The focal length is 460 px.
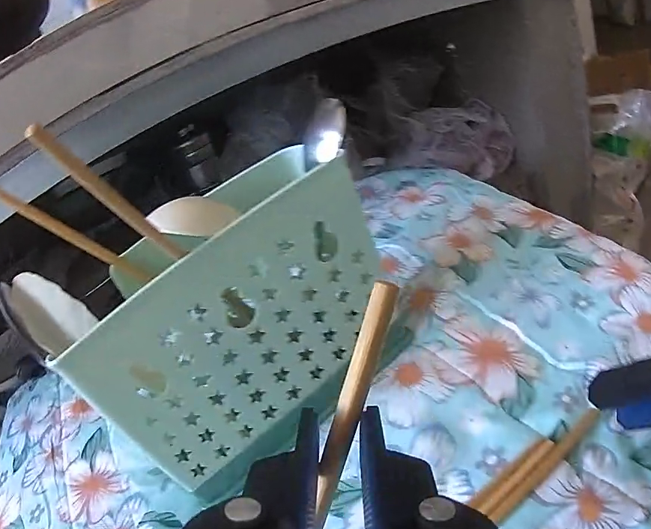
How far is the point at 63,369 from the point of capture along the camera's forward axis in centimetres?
18.2

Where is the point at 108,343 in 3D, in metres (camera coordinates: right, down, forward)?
(-0.100, 0.034, 0.193)

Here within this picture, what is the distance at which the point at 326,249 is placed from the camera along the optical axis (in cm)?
25.2

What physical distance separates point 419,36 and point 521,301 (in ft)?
1.918

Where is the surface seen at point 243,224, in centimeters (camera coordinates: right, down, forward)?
(-3.9, -1.9, 21.8)

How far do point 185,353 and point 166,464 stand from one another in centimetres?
6.9

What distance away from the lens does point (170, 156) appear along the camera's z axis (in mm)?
818

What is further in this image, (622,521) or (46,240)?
(46,240)

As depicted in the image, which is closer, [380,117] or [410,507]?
[410,507]

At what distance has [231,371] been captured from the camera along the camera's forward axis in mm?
238

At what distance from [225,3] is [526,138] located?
0.523 metres

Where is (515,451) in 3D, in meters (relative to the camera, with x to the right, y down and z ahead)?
(0.100, 0.097, 0.214)

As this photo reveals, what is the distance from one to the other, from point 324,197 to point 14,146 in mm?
253

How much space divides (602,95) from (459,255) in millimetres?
729

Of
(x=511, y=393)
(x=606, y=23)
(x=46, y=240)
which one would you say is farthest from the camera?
(x=606, y=23)

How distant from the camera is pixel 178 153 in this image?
81.4 centimetres

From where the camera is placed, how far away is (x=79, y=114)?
1.016 feet

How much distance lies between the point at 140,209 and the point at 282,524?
2.579 ft

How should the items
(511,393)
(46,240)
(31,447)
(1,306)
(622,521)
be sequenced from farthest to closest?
1. (46,240)
2. (31,447)
3. (511,393)
4. (1,306)
5. (622,521)

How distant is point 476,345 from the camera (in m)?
0.278

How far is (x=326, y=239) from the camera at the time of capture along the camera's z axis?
0.820 feet

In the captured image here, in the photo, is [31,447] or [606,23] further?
[606,23]

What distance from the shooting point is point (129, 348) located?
0.200m
